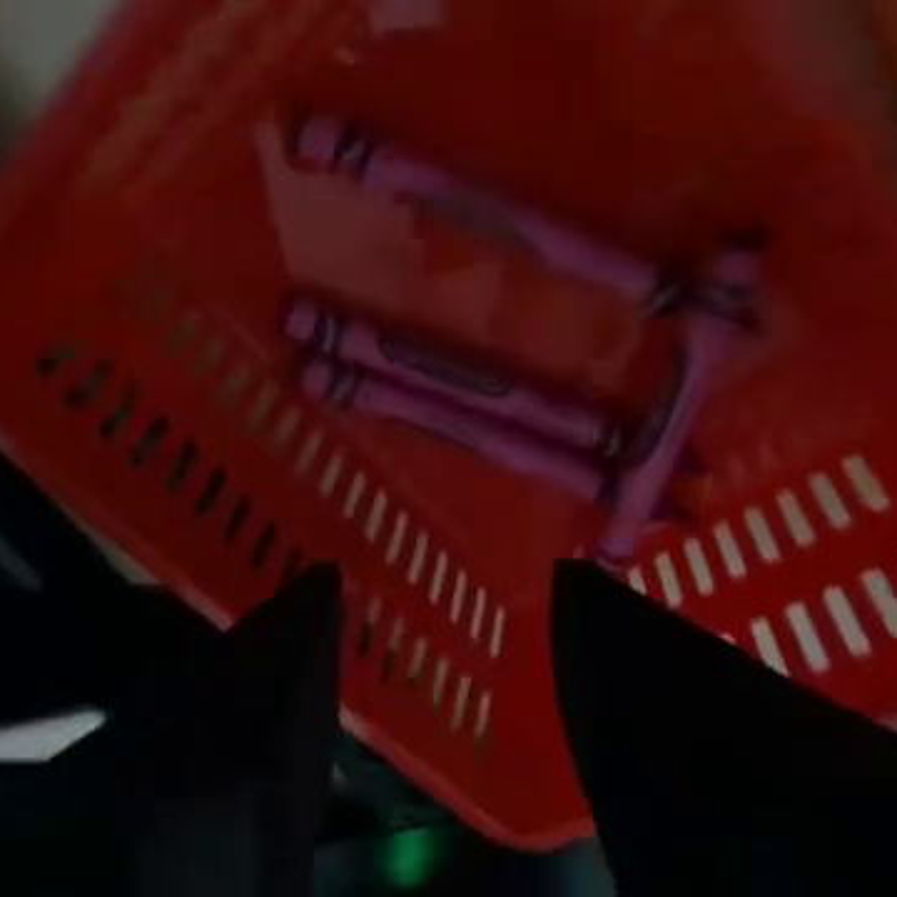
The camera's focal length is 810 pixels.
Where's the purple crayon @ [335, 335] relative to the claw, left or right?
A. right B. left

B

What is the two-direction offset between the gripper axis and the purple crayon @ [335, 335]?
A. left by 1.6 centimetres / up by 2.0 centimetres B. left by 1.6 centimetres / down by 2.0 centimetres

A

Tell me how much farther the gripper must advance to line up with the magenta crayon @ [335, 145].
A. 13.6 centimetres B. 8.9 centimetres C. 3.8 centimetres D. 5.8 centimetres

D

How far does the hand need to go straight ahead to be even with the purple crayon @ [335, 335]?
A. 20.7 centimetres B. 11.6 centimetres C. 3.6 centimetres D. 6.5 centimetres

D

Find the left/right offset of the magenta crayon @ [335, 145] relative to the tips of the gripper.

Left by 1.5 centimetres.

